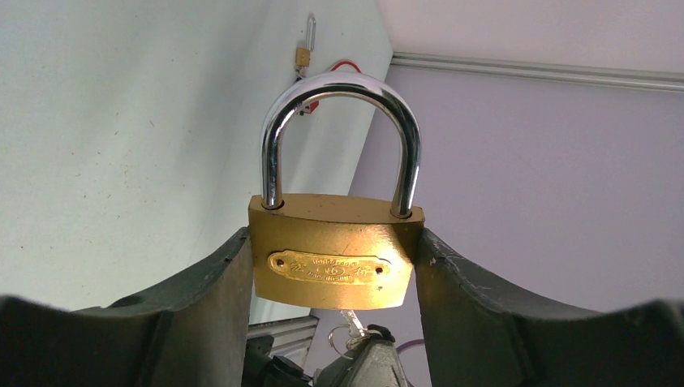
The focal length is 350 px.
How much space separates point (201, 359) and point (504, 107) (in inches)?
35.83

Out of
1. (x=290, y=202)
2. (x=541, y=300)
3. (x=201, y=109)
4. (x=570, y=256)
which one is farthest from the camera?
(x=570, y=256)

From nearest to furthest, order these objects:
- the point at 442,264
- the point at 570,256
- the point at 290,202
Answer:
the point at 442,264
the point at 290,202
the point at 570,256

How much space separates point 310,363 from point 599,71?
957 millimetres

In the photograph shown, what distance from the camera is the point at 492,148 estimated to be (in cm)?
83.0

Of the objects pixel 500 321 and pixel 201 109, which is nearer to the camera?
pixel 500 321

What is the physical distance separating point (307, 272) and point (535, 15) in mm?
774

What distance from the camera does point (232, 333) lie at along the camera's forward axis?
9.9cm

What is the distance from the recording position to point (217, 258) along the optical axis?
4.24 inches

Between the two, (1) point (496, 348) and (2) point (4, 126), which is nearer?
(1) point (496, 348)

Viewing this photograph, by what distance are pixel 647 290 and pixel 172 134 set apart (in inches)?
33.96

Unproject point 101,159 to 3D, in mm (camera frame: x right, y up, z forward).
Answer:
(-225, 32, 325)

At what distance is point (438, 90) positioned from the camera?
912 mm

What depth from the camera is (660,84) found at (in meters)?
0.731

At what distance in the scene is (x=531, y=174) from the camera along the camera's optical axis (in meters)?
0.786

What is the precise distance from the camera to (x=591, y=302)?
0.688m

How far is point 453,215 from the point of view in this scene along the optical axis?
82.1 cm

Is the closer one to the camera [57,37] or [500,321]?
[500,321]

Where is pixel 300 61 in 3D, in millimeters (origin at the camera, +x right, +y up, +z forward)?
(-65, 210, 553)

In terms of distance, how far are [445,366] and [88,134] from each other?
347 mm

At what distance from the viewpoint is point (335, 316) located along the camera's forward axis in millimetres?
867

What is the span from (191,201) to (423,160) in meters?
0.603

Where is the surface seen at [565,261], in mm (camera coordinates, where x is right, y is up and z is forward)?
(467, -142, 721)
